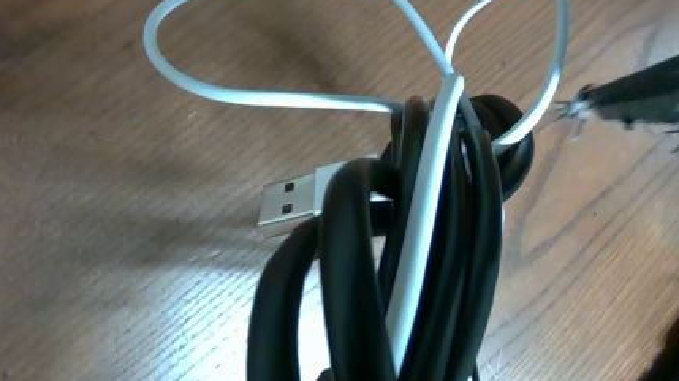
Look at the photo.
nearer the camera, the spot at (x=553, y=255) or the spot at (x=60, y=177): spot at (x=60, y=177)
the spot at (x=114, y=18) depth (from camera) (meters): 0.215
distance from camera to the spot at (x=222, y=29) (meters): 0.230
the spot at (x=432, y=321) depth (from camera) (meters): 0.079
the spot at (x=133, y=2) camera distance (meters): 0.217
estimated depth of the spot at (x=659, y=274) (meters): 0.348
